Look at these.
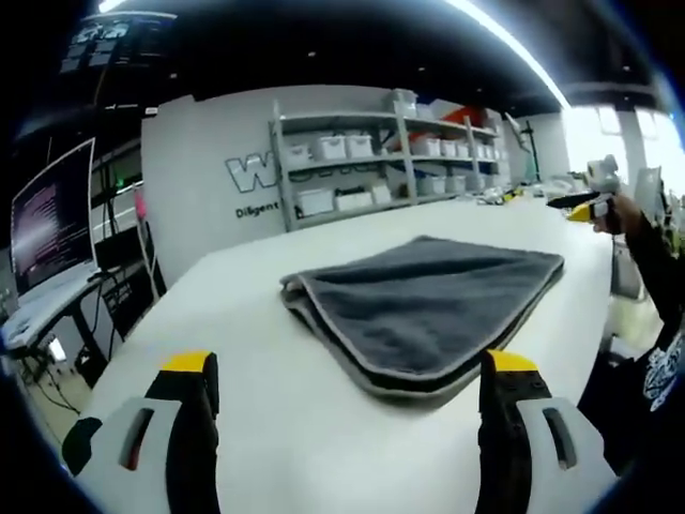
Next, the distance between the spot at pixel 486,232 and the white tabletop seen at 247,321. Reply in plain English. roughly 0.6 m
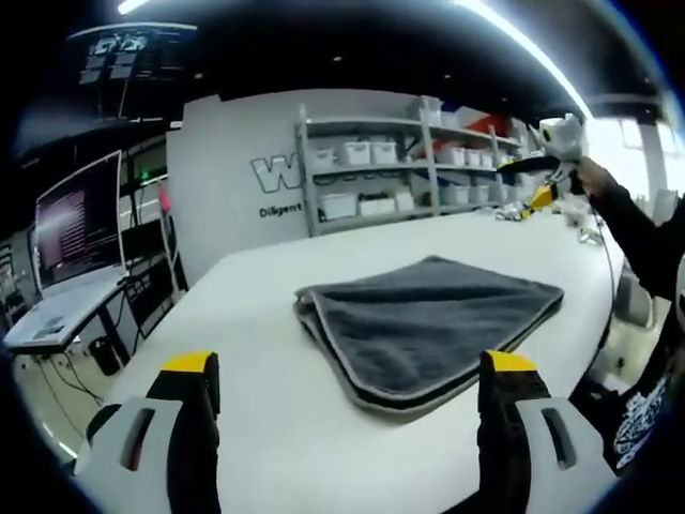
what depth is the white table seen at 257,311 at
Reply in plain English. Roughly 0.4 m.
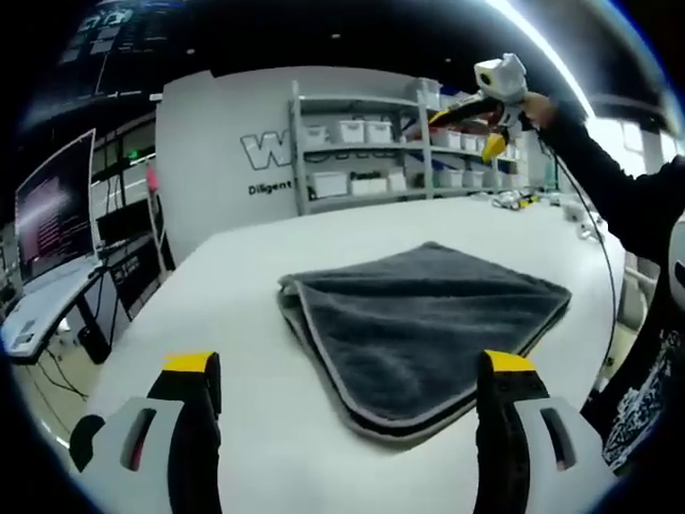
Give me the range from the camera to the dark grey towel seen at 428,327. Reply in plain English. Roughly 0.2 m.
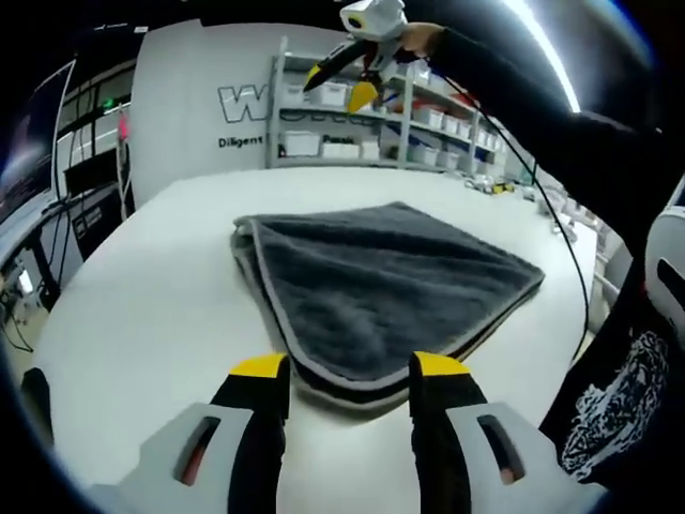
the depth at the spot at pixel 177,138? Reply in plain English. Approximately 1.8 m.
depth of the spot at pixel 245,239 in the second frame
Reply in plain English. I'd say 2.6 m.
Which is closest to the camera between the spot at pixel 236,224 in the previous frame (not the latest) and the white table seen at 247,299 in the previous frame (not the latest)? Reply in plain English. The white table seen at 247,299 in the previous frame (not the latest) is the nearer one.
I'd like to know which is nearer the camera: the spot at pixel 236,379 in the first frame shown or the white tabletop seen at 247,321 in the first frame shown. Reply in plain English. Going with the spot at pixel 236,379 in the first frame shown.
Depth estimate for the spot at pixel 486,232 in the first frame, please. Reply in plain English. The camera is 0.5 m from the spot at pixel 486,232 in the first frame.
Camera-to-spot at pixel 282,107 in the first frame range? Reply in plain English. Its depth is about 2.5 m.
